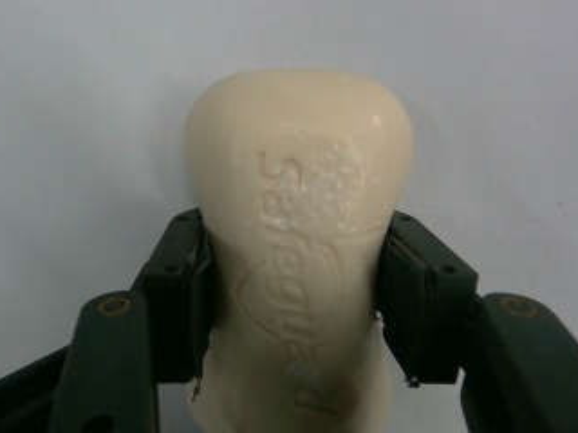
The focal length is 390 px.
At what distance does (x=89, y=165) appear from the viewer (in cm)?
11.2

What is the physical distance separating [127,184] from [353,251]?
73mm

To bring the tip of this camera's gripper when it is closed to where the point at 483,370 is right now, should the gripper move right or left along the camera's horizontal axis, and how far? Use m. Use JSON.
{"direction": "right", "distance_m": 0.031}

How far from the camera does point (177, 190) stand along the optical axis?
0.115 metres

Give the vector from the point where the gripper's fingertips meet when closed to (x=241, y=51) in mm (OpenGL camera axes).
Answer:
(-14, 55, -3)

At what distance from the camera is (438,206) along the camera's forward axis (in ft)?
0.400

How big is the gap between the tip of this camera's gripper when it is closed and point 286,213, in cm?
4.1

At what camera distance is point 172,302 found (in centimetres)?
6.6

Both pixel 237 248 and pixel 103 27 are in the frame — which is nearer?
pixel 237 248

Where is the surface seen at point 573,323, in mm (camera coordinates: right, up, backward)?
(87, -33, -127)

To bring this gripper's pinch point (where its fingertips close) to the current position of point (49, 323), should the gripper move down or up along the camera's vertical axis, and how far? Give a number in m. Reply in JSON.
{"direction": "down", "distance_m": 0.026}

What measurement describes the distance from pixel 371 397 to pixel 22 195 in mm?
109

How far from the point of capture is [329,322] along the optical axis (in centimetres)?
7.6

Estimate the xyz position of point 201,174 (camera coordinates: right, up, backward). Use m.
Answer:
(-0.018, 0.009, -0.080)

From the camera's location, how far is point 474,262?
0.123 metres

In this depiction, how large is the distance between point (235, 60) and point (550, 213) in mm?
106

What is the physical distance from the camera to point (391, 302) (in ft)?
0.265

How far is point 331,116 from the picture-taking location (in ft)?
0.240

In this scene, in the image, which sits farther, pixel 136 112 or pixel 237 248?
pixel 136 112

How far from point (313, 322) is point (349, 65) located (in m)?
0.079

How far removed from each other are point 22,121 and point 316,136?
9.3 cm

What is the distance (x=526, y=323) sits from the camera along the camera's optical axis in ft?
0.209

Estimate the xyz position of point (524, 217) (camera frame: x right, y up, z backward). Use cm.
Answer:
(7.1, 0.0, -12.5)

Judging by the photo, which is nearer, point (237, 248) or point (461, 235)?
point (237, 248)
